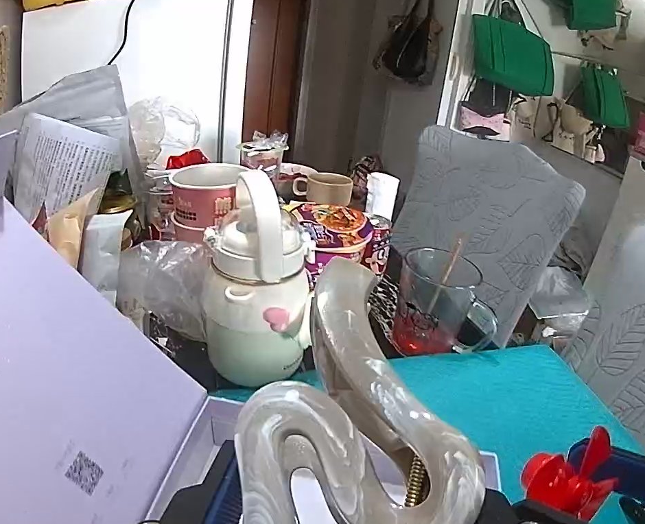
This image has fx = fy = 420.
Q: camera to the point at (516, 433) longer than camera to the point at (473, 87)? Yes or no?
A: No
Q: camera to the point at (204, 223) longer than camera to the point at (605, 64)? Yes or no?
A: No
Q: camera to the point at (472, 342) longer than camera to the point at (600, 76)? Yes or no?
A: No
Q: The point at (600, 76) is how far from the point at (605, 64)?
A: Roughly 18.1 cm in a straight line.
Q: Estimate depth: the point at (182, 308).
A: Close to 36.5 cm.
